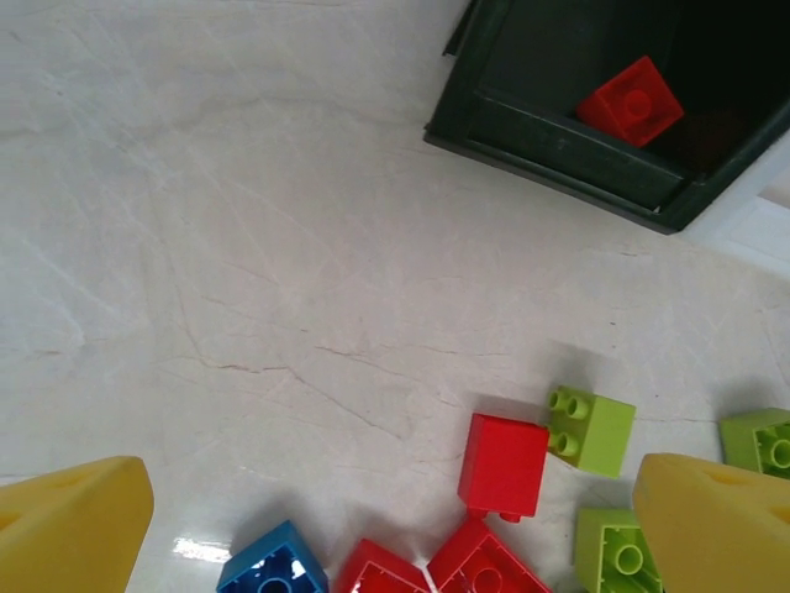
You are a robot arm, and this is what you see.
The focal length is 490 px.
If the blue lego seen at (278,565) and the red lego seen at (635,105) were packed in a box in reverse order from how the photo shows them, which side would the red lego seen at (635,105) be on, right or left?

left

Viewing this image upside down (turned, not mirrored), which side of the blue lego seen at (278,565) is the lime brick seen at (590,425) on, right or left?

left

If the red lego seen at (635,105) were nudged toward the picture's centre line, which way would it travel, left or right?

left

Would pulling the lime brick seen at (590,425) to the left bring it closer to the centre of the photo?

yes

